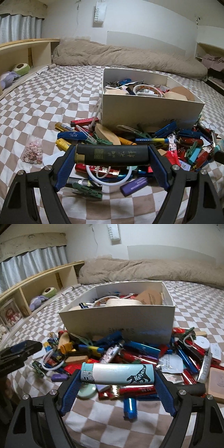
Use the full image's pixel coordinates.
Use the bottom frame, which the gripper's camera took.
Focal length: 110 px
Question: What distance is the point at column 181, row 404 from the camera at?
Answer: Its depth is about 5.1 centimeters.

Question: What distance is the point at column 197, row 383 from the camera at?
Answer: Its depth is about 13.5 centimeters.

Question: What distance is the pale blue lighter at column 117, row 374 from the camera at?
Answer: Its depth is about 10.3 centimeters.

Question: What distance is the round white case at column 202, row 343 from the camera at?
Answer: Its depth is about 20.6 centimeters.

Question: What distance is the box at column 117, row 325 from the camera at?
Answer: Its depth is about 24.9 centimeters.

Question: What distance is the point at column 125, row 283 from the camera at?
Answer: Its depth is about 42.0 centimeters.

